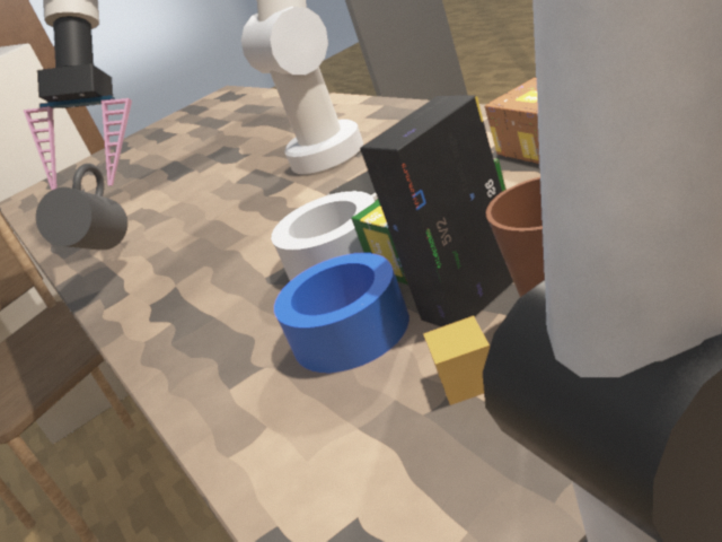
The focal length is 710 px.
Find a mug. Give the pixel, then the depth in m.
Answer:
(81, 215), 0.799 m

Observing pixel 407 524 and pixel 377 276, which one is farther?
pixel 377 276

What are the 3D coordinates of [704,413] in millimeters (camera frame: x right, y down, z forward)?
(100, 41, 211)

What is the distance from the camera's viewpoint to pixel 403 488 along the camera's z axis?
453 mm

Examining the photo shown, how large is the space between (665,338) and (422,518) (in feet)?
0.830

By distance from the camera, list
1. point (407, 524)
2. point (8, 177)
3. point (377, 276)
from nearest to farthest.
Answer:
1. point (407, 524)
2. point (377, 276)
3. point (8, 177)

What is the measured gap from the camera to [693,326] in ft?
0.712

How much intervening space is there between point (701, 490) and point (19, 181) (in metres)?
2.034

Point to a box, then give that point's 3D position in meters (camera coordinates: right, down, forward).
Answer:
(441, 207), at (0.060, -0.048, 0.534)

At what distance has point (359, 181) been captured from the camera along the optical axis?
35.14 inches

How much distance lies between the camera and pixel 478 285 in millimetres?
578

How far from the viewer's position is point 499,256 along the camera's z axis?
588mm

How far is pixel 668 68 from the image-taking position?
0.608 feet

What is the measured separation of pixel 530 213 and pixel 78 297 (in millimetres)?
628

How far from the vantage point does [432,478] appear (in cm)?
45.2

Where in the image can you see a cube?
(459, 358)

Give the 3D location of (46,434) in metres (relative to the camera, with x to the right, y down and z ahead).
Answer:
(-0.975, 0.506, 2.149)

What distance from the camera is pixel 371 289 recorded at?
57.8 cm

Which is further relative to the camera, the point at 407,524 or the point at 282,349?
the point at 282,349

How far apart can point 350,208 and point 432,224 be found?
0.769 feet
